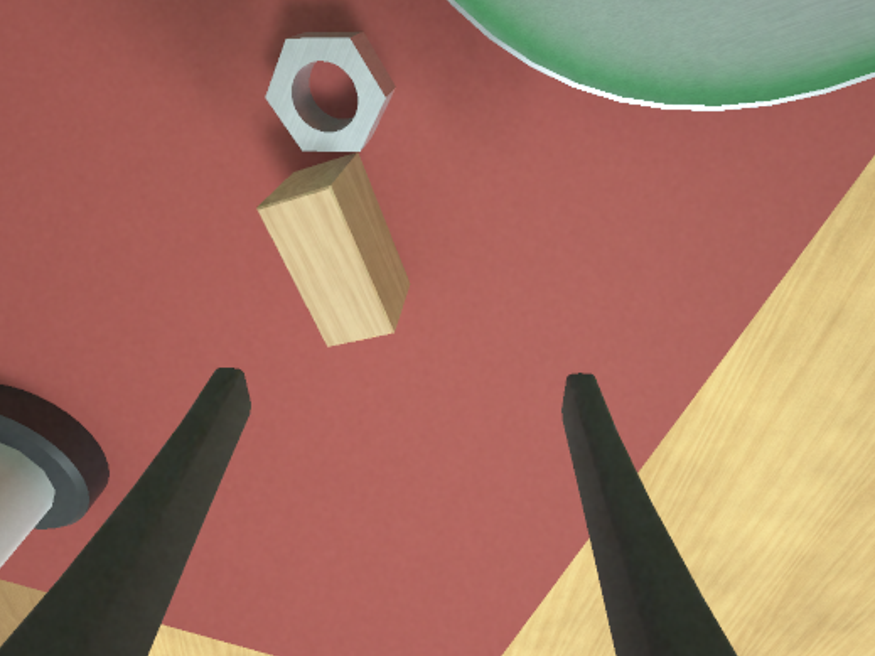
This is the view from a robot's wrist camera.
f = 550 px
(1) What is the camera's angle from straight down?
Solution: Approx. 35 degrees.
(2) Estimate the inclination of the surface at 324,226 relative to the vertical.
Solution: Approx. 90 degrees.
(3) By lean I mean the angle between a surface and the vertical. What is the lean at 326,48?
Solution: Approx. 88 degrees.
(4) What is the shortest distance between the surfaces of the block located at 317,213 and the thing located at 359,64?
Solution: Approx. 0.5 centimetres.
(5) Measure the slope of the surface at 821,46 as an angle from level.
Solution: Approx. 24 degrees.
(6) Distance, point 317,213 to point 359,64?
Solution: Approx. 4.4 centimetres.
